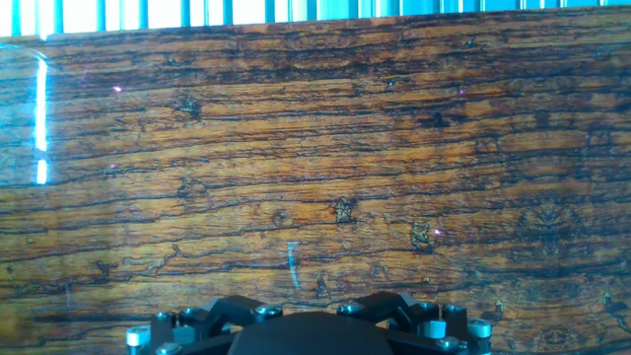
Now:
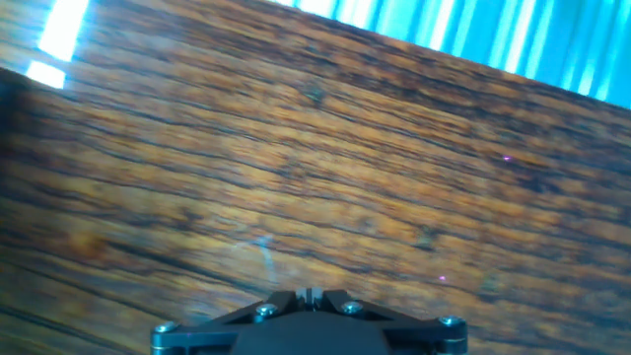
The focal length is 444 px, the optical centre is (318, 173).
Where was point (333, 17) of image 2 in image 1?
[185, 22]
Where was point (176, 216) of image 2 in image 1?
[92, 272]
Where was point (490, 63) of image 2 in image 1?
[353, 17]
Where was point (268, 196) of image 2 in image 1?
[175, 222]
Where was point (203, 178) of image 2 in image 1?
[105, 227]
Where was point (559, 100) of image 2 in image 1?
[438, 26]
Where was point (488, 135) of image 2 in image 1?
[376, 87]
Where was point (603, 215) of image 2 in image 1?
[520, 127]
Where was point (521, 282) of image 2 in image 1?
[458, 222]
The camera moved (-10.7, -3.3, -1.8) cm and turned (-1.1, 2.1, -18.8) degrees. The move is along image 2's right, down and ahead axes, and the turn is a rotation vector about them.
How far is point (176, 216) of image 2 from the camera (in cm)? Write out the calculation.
Same point in image 1: (92, 272)
Lens distortion: small
With the camera's turn undone = (92, 272) rotated by (1.1, -2.1, 18.8) degrees = (53, 183)
Disparity in x = 53 - 176 = -123 px
Pixels from centre = 53 - 318 = -265 px
Depth = (focal length · move right - pixels from centre · move ahead) / disparity = (444 · (-10.7) - (-265) · (-1.8)) / (-123) = (-4750.8 - 477) / (-123) = -5227.8 / (-123) = 42.5 cm
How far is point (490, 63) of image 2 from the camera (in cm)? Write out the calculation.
Same point in image 1: (353, 17)
Lens distortion: small
With the camera's turn undone = (353, 17) rotated by (1.1, -2.1, 18.8) degrees = (387, 25)
Disparity in x = 387 - 490 = -103 px
Pixels from centre = 387 - 318 = 69 px
Depth = (focal length · move right - pixels from centre · move ahead) / disparity = (444 · (-10.7) - 69 · (-1.8)) / (-103) = (-4750.8 - (-124.2)) / (-103) = -4626.6 / (-103) = 44.9 cm
